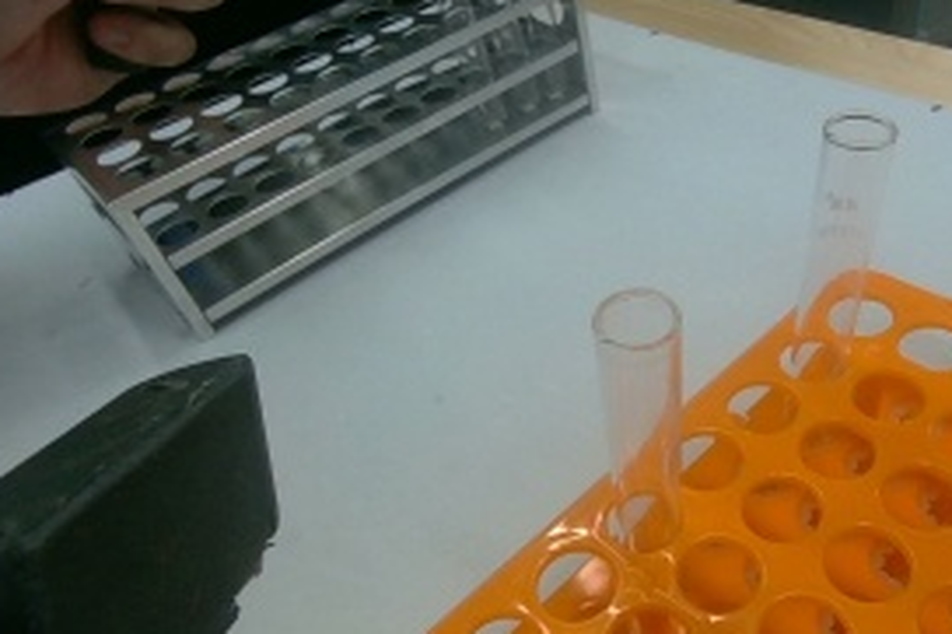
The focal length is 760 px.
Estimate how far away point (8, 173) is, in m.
0.502
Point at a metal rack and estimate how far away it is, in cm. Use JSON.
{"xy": [250, 166], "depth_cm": 33.8}
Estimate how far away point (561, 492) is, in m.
0.250
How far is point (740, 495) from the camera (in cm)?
17.9
